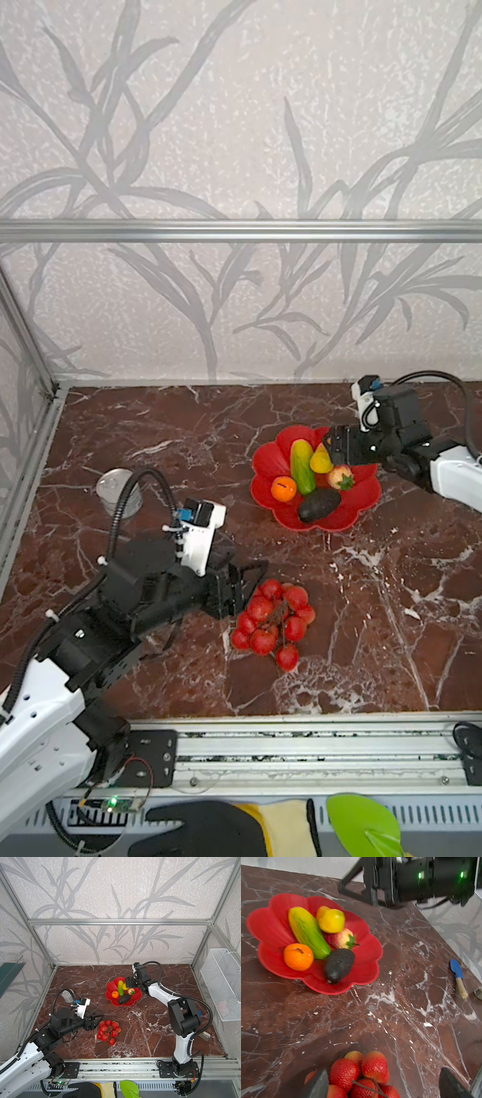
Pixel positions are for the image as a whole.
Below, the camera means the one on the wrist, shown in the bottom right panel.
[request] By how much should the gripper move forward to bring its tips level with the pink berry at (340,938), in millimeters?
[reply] The pink berry at (340,938): 309 mm.
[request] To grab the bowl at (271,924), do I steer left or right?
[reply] Left, I think.
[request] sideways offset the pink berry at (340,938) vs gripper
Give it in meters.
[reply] Something like 0.092 m left.
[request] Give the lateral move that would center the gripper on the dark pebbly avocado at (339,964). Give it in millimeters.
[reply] It comes to 81 mm left.
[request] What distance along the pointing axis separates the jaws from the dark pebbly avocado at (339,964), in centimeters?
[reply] It's 23.4 cm.
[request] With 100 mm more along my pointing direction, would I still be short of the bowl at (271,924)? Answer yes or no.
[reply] yes
